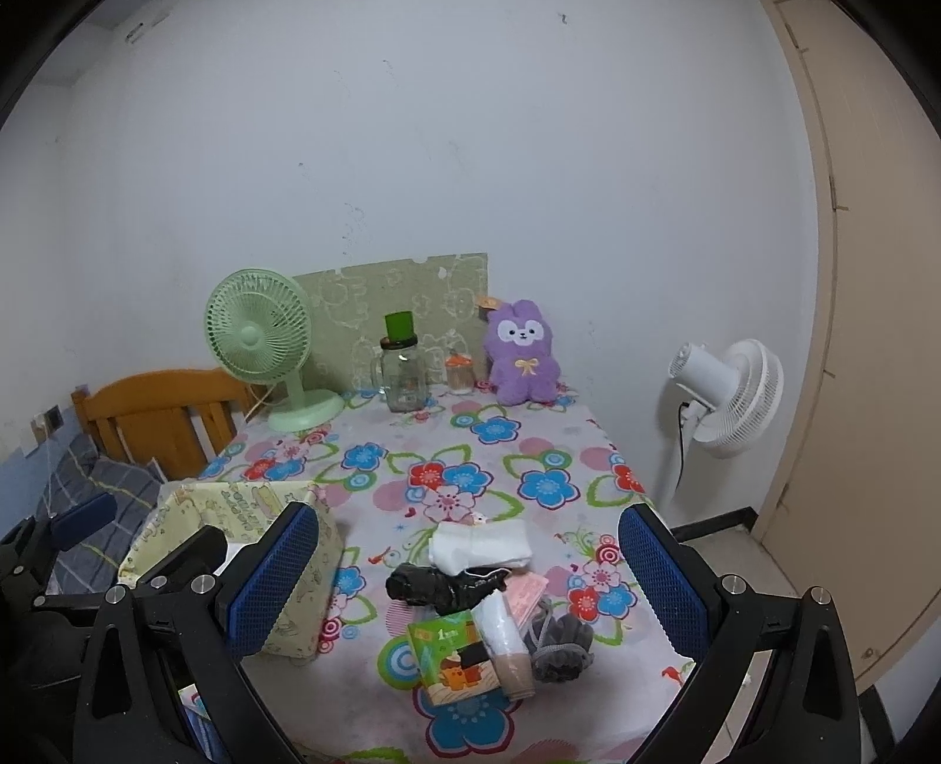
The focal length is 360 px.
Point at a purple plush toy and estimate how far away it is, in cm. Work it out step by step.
Pixel: (517, 343)
Opposite edges: (491, 358), (550, 348)
Apparent size = sqrt((550 - 491)^2 + (358 - 348)^2) = 60 px
Real size ≈ 12.0 cm
Depth = focal length * real size / apparent size = 360 * 12.0 / 60 = 72.0 cm
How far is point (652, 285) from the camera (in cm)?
75.4
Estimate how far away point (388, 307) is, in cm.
76.4
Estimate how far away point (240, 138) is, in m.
0.555
